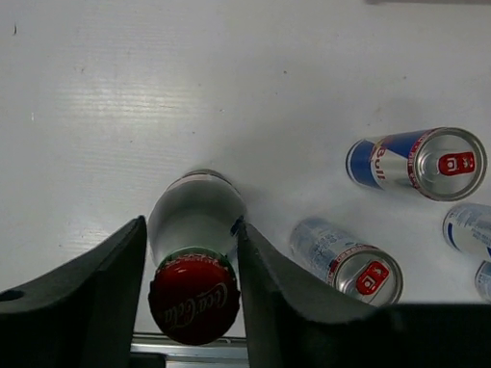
I need the width of the red cap @ [193, 297]. I need it in centimeters. Reply in plain English.
The red cap @ [193, 297] is approximately 2.8 centimeters in width.
Distance, the blue-and-silver can @ [480, 230] to the red cap @ [193, 297]? I need it in centimeters. Reply in plain English.
The distance separating the blue-and-silver can @ [480, 230] and the red cap @ [193, 297] is roughly 33.6 centimeters.
What is the depth value of the red cap @ [193, 297]? I need it in centimeters. Reply in plain English.
The distance from the camera to the red cap @ [193, 297] comes out to 11.8 centimeters.
Please report the distance between the lens and the blue-and-silver can @ [480, 230]. I need it in centimeters. Reply in plain English.
The camera is separated from the blue-and-silver can @ [480, 230] by 33.9 centimeters.
